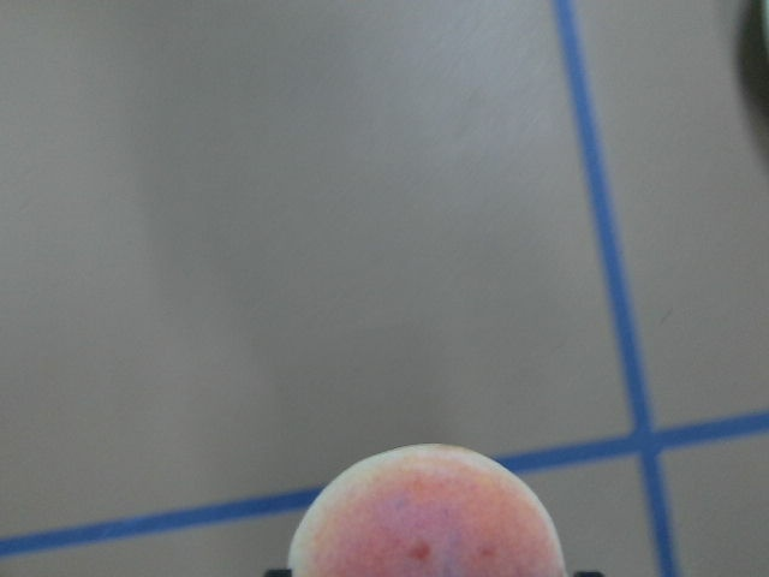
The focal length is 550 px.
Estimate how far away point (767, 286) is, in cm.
27.4
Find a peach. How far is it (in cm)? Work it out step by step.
Position in the image: (421, 510)
Endpoints: (308, 510), (544, 510)
Size in the image = 544 - 308 = 236 px
Actual size ≈ 9.1 cm
Distance = focal length · actual size / size in the image = 550 · 9.1 / 236 = 21.2 cm
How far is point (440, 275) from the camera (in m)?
0.296
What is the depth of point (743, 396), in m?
0.272
